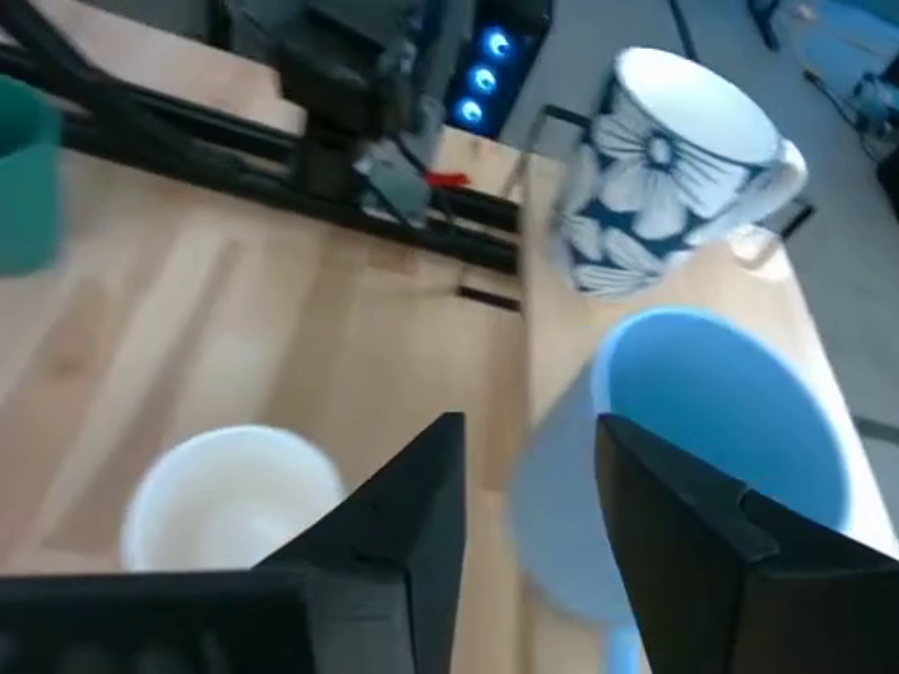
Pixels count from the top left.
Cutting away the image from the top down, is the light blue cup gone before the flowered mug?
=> No
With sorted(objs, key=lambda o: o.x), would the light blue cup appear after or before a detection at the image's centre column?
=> After
